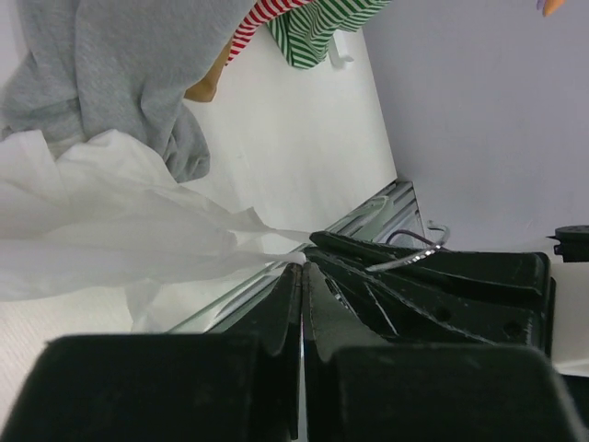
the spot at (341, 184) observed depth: 66 centimeters
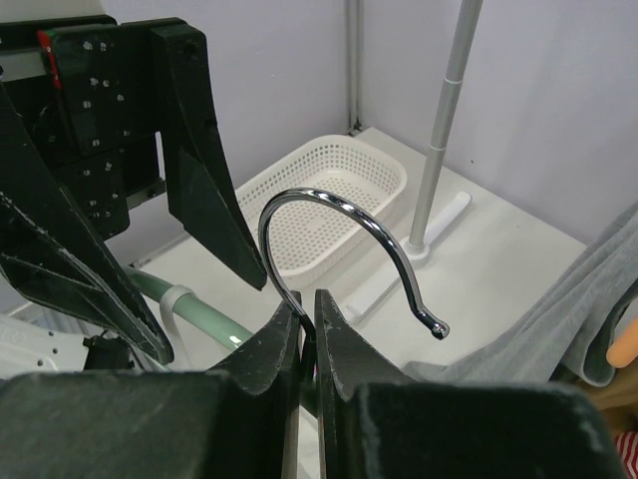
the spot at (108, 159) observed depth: 18 centimeters
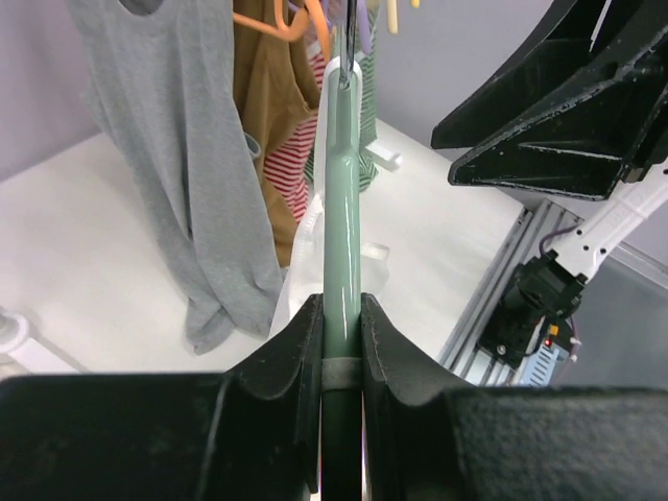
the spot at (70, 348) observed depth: 52 centimeters
